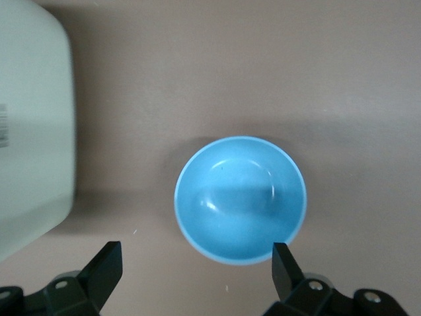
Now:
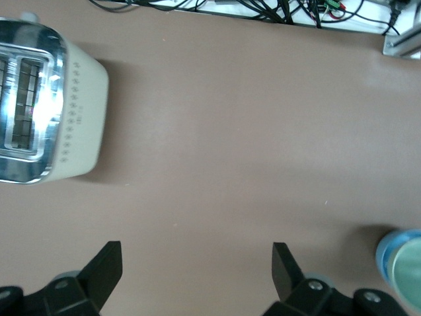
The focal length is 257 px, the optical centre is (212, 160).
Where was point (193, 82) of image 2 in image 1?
[236, 31]
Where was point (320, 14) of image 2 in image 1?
out of view
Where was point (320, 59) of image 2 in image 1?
out of view
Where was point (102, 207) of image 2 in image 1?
hidden
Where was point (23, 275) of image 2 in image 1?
out of view
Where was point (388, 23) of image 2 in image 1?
out of view
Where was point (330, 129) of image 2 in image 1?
out of view
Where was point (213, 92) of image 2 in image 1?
[275, 46]
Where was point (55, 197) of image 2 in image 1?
[15, 266]
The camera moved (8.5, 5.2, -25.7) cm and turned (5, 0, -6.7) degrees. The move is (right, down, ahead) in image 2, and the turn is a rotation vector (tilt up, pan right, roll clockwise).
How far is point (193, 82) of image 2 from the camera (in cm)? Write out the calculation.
In image 1: (236, 31)
Lens distortion: small
Corrected for the turn = (236, 31) rotated by (-5, 0, 6.7) degrees = (248, 61)
Shift in x = 248 - 193 = 55 px
Pixels from centre = 248 - 212 = 36 px
Depth = (focal length * move right - pixels from centre * move ahead) / shift = (257 * 8.5 - 36 * (-25.7)) / 55 = (2184.5 - (-925.2)) / 55 = 3109.7 / 55 = 56.5 cm
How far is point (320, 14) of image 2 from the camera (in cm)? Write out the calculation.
In image 1: out of view, so can't triangulate
Estimated depth ~ 54.2 cm
